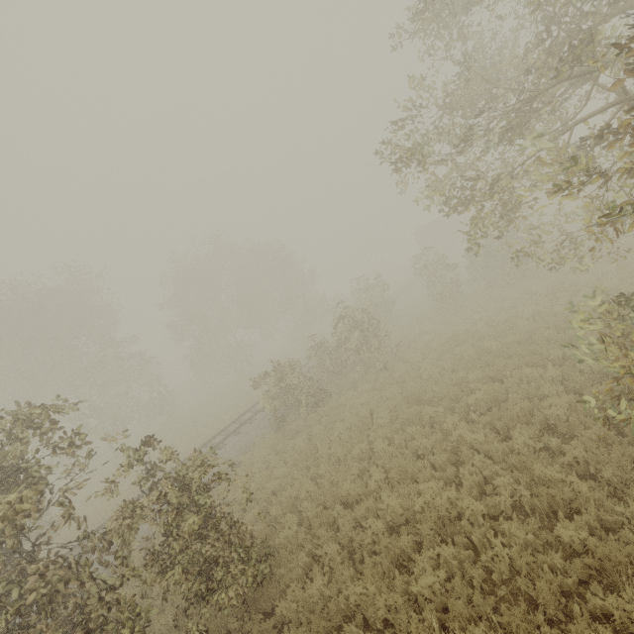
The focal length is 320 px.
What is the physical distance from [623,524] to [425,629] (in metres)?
3.70

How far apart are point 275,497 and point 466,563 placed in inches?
234

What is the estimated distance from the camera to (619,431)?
22.6ft

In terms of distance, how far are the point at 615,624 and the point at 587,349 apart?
363 centimetres

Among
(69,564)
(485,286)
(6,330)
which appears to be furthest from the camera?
(6,330)

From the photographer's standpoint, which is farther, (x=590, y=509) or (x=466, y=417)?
(x=466, y=417)

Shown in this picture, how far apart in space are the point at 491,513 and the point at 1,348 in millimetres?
29162

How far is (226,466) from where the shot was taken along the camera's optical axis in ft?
45.4

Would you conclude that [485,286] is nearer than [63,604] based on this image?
No

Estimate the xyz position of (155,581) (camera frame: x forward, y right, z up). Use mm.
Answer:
(5891, -3010, -4924)

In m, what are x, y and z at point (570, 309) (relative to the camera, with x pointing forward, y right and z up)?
(5.77, 4.60, 0.14)

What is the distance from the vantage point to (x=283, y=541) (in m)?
7.95

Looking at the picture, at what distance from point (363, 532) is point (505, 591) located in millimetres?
2824

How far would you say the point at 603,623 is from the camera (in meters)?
4.32

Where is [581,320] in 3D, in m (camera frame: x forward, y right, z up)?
(5.60, 4.68, -0.06)

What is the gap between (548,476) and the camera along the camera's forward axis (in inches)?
247

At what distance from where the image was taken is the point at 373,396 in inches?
538

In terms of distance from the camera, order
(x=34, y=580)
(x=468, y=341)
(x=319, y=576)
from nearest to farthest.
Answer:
(x=34, y=580)
(x=319, y=576)
(x=468, y=341)

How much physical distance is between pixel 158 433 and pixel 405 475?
86.0ft

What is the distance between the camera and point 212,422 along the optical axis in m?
22.4

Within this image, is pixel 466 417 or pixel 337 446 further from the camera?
pixel 337 446

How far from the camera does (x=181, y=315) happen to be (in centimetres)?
3228

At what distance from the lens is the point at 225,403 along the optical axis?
2577 cm
